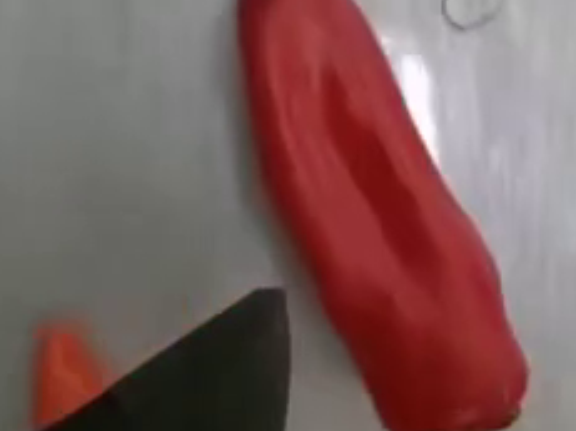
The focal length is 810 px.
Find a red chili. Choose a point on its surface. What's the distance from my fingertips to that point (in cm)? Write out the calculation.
Where the fingertips would meet: at (469, 327), depth: about 10.9 cm
Red chili: at (395, 255), depth: about 19.5 cm
Ahead = object depth - fingertip depth = 19.5 - 10.9 = 8.6 cm
Right of the fingertips: about -1.0 cm
Down from the fingertips: about -0.3 cm
Distance = sqrt(ahead^2 + right^2 + down^2) = sqrt(8.6^2 + (-1.0)^2 + (-0.3)^2) = 8.7 cm
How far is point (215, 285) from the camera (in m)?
0.206
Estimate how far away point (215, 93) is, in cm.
20.7
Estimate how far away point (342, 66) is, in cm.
19.8
